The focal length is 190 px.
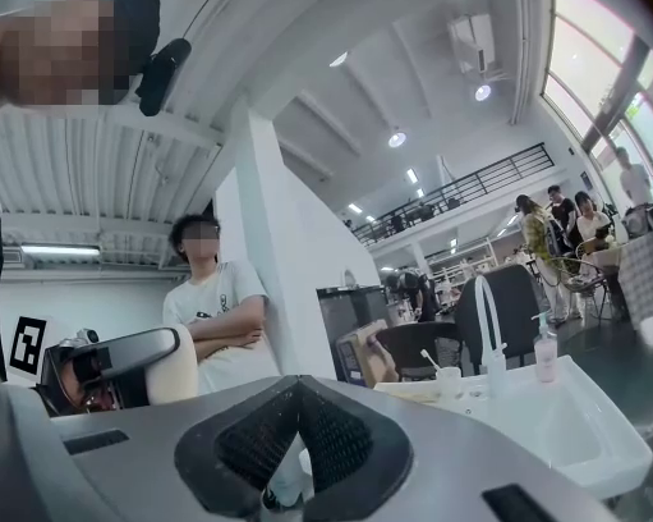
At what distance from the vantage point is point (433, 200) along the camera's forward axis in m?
5.691

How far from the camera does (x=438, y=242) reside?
5.880 metres

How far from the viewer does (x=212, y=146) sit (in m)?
1.365

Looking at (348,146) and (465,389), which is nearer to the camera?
(465,389)

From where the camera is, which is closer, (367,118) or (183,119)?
(183,119)

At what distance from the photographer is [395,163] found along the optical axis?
233.12 inches

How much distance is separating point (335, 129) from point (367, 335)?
5.800m

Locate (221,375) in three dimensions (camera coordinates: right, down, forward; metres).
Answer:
(-0.364, 0.404, 0.550)

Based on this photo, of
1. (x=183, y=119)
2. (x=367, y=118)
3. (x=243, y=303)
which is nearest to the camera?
(x=243, y=303)

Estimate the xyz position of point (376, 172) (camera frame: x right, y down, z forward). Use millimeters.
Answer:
(1690, -2948, 6263)

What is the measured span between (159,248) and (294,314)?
10.799 ft

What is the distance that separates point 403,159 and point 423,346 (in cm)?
639.6

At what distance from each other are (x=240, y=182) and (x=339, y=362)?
4.193ft

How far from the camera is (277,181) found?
107.9 centimetres

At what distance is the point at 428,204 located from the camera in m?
5.723

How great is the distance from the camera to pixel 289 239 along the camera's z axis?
96.2cm

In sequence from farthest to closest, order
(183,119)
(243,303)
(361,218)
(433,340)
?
(361,218), (183,119), (433,340), (243,303)

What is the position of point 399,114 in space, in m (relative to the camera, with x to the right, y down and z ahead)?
(2.171, -4.180, 4.883)

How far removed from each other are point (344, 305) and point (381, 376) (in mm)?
589

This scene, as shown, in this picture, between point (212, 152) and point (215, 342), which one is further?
point (212, 152)

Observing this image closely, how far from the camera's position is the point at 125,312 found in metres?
2.204

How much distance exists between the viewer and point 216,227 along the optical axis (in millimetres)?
790

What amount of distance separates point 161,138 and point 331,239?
2.724 metres
